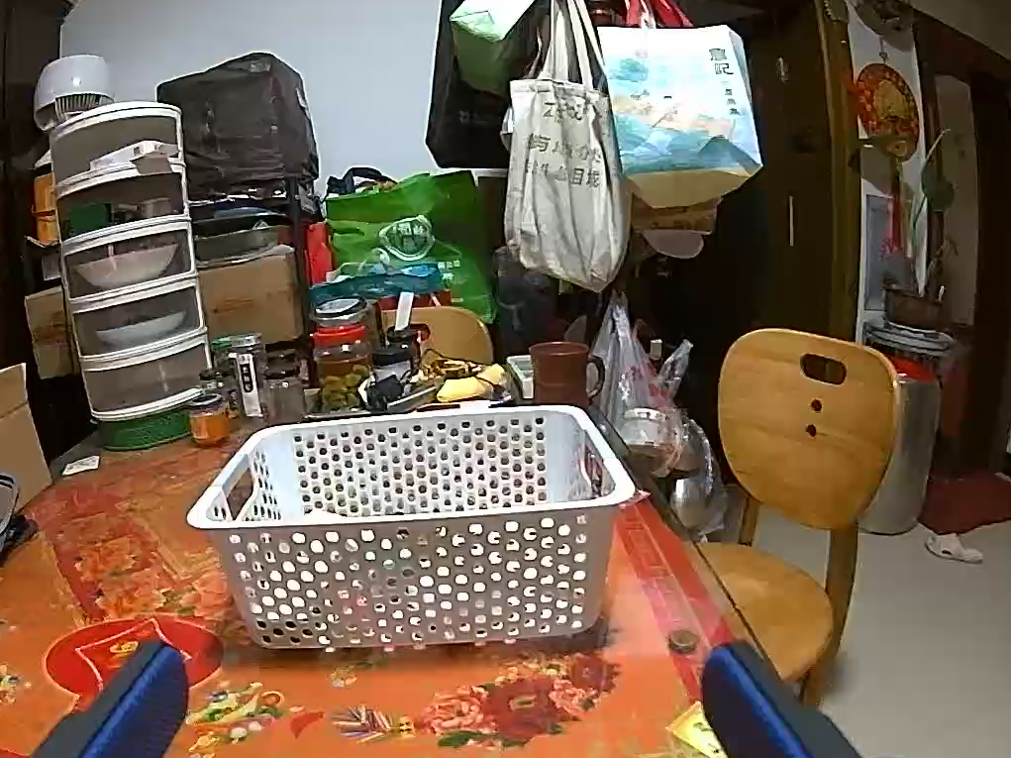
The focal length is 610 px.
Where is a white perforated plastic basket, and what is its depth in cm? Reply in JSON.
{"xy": [421, 526], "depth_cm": 39.0}
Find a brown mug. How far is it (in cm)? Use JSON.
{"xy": [563, 365], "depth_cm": 86.6}
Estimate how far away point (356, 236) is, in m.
1.457
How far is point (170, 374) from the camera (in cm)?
97.9
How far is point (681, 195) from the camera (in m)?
0.976
